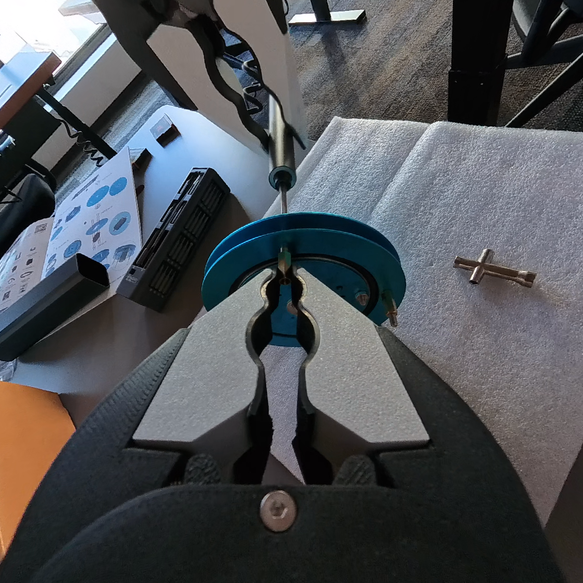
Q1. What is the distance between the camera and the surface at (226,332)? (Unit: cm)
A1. 9.4 centimetres

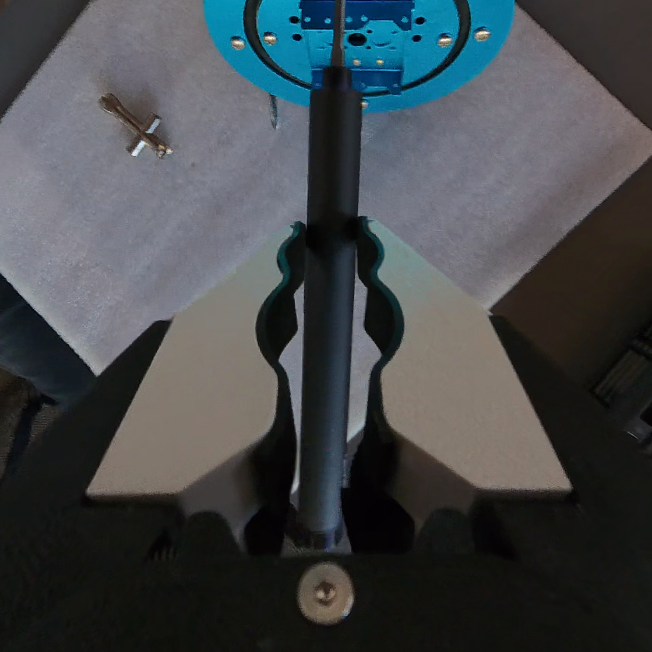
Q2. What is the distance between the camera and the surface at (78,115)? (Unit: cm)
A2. 26.1 centimetres

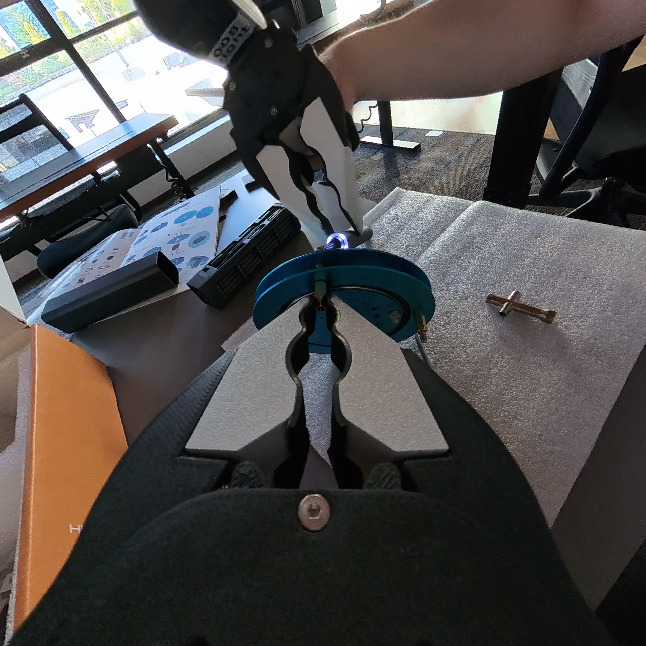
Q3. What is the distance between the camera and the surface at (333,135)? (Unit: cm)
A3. 20.3 centimetres

